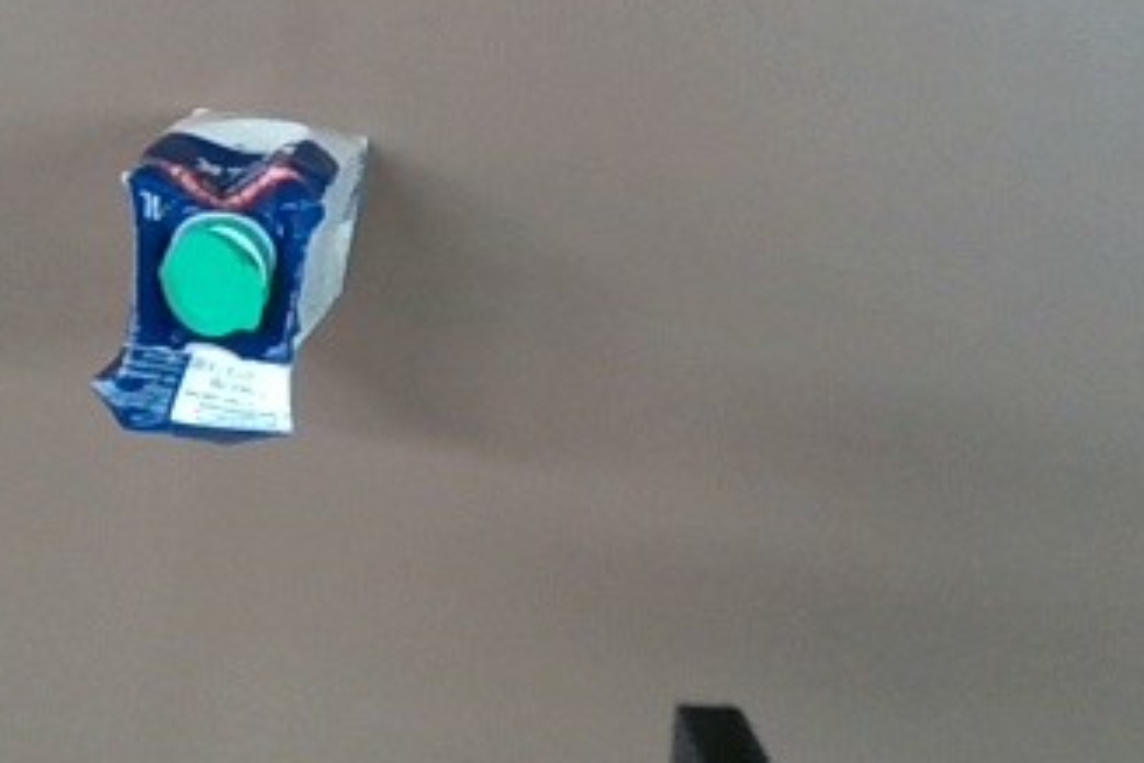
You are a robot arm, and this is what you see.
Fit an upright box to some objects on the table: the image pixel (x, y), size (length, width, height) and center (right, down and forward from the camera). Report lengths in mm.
1. blue milk carton: [246, 225], [80, 64, 206], [-110, -52, 470] mm

